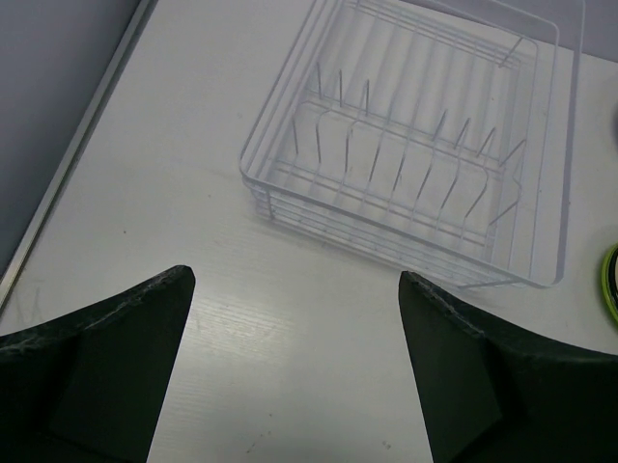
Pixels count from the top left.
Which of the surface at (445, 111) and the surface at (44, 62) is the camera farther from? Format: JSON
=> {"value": "surface at (445, 111)"}
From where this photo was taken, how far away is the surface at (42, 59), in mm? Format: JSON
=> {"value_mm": 409}
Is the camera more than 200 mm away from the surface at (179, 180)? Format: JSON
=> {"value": true}
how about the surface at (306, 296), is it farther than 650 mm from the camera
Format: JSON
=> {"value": false}
